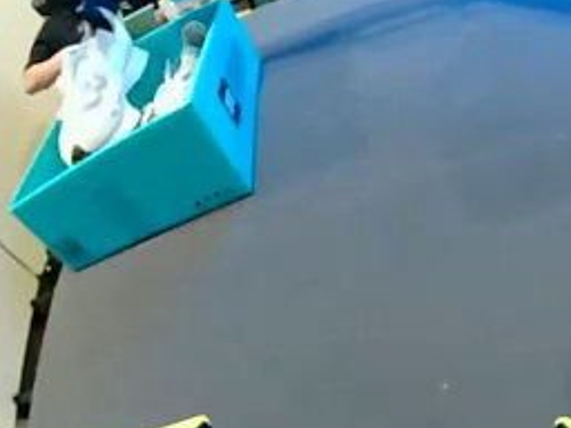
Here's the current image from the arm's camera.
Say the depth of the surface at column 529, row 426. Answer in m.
I'd say 0.257 metres.
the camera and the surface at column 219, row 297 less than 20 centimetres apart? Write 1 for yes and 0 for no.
0
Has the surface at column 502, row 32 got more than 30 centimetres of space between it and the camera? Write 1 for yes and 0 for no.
1
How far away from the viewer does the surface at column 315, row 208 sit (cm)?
Roughly 48.8 centimetres.
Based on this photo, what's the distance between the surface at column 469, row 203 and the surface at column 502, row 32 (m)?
Approximately 0.323 metres.
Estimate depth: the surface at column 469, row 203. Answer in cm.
It's about 40.2 centimetres away.
